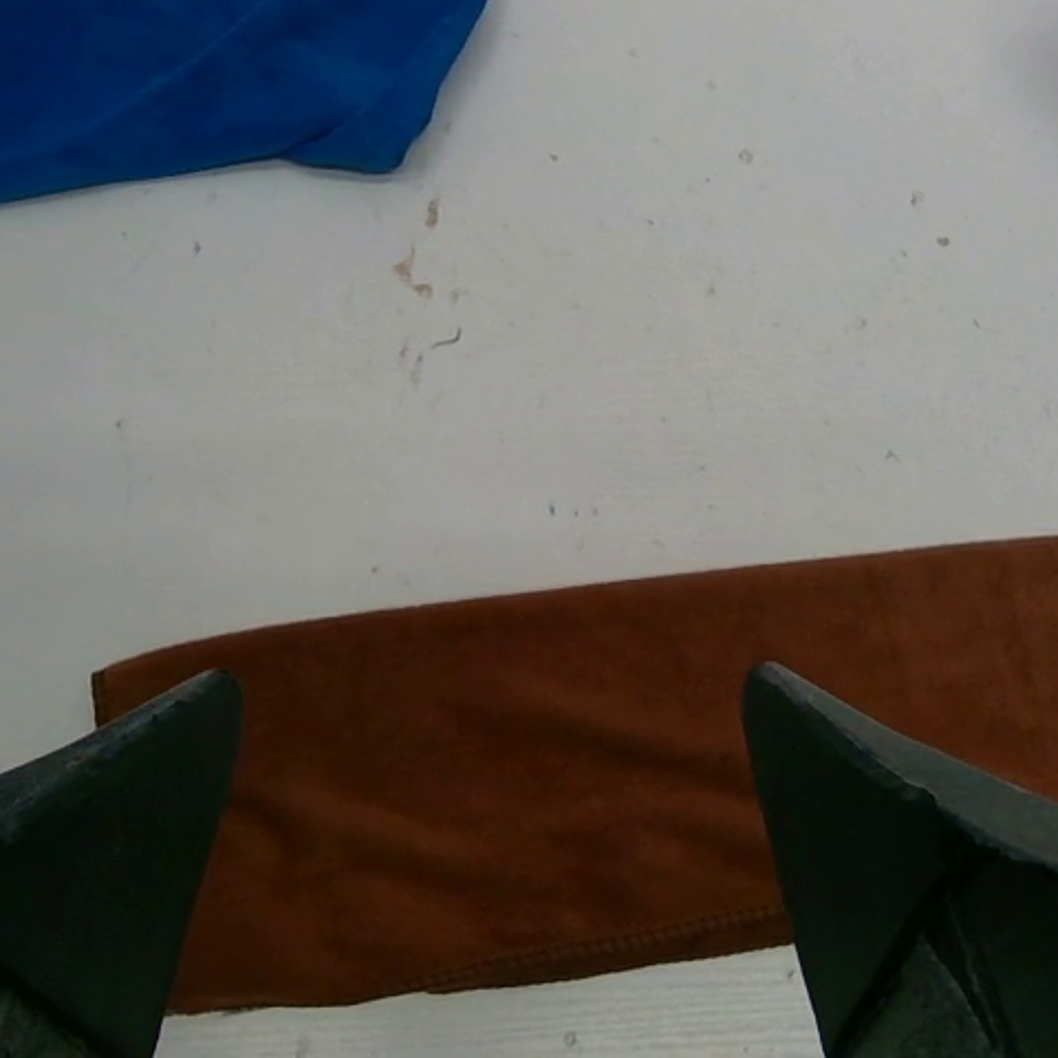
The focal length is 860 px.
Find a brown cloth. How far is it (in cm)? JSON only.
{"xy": [494, 792], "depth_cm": 32.3}
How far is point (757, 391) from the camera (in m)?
0.39
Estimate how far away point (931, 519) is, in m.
0.38
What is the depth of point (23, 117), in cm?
37.9
